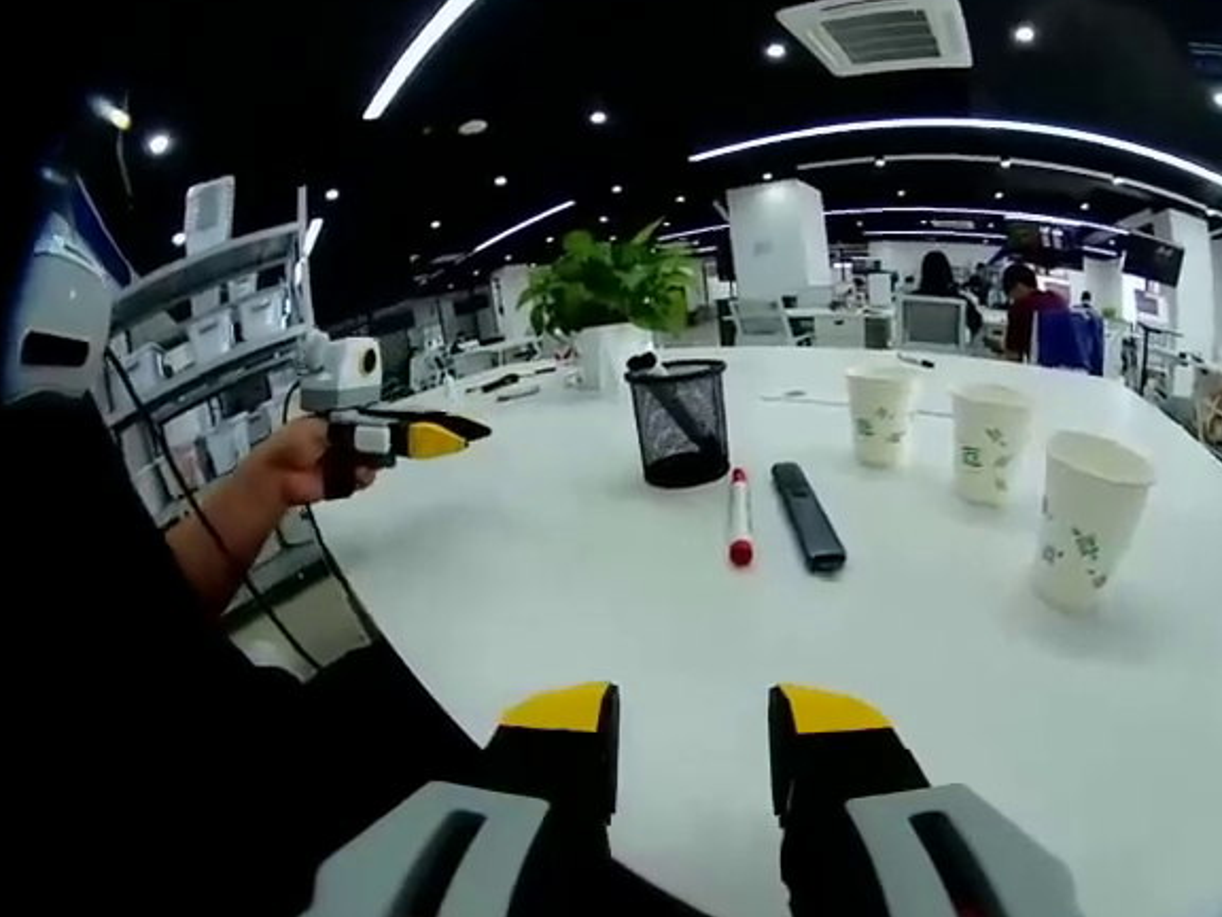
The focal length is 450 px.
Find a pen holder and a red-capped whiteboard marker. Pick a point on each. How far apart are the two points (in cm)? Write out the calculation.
Pen holder: at (679, 402), depth ≈ 35.6 cm
Red-capped whiteboard marker: at (741, 521), depth ≈ 29.8 cm
Offset in the image plane ≈ 10.0 cm
Depth offset = 35.6 − 29.8 = 5.8 cm
Total distance = √(offset in the image plane² + depth offset²) = √(10.0² + 5.8²) = 11.6 cm
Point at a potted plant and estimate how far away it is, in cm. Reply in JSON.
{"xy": [605, 296], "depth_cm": 76.3}
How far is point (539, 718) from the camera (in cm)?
8.4
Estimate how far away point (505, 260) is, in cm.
537.6
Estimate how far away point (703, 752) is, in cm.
15.1
